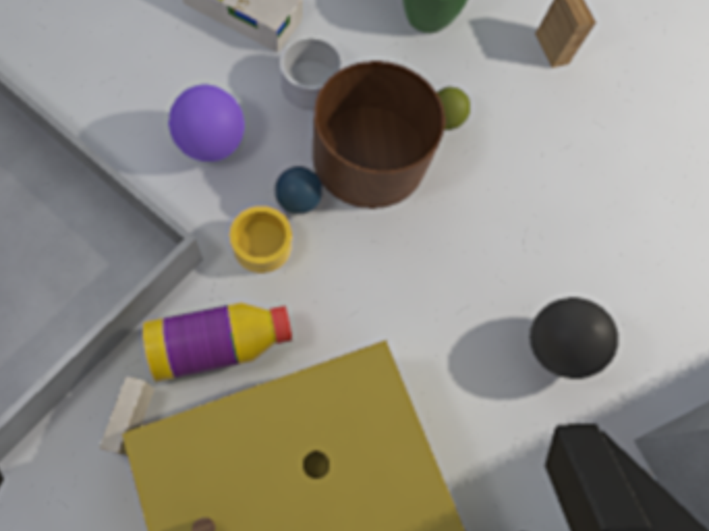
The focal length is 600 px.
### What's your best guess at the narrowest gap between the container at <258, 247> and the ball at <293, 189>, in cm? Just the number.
0.7

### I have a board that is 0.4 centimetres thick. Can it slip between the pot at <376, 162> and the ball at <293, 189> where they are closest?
yes

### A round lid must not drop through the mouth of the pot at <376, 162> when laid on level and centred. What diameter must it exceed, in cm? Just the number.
10.7

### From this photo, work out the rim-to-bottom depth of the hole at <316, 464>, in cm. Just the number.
1.9

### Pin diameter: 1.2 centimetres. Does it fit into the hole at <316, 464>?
yes

